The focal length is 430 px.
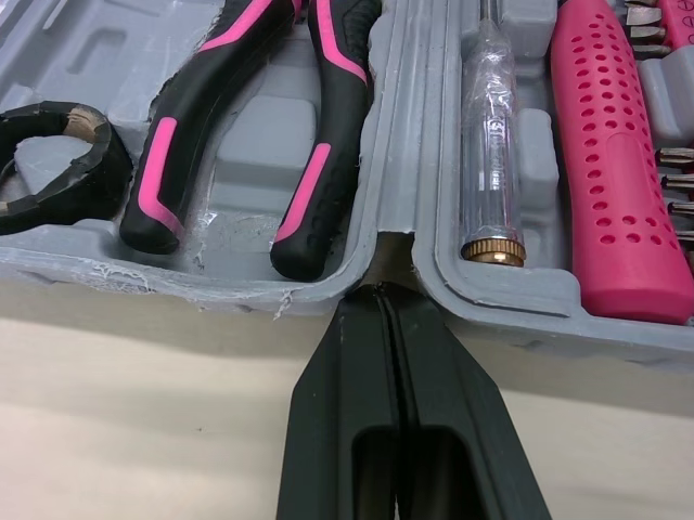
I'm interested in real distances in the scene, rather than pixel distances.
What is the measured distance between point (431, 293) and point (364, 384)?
0.095 ft

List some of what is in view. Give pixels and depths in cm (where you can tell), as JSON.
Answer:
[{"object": "clear tester screwdriver", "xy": [490, 152]}, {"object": "pink screwdriver handle", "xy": [613, 163], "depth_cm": 10.1}, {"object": "pink-handled pliers", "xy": [321, 193], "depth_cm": 10.0}]

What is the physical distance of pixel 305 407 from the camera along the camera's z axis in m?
0.063

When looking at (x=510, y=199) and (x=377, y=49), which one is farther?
(x=377, y=49)

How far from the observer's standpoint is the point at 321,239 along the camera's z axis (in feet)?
0.320

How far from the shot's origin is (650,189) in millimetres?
98

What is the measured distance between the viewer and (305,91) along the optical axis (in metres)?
0.132

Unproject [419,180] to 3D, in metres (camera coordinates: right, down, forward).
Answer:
(0.016, -0.019, 0.099)

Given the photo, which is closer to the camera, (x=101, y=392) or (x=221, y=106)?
(x=101, y=392)

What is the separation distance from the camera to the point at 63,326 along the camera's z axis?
0.369 feet

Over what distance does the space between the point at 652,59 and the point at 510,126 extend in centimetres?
5.4

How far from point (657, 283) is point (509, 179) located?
1.51 inches

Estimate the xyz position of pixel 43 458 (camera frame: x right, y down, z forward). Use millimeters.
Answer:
(-71, 46, 99)

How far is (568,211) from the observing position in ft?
0.360

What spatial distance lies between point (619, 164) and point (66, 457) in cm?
14.8

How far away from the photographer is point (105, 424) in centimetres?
10.1

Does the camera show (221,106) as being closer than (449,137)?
No

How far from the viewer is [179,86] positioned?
4.59 inches
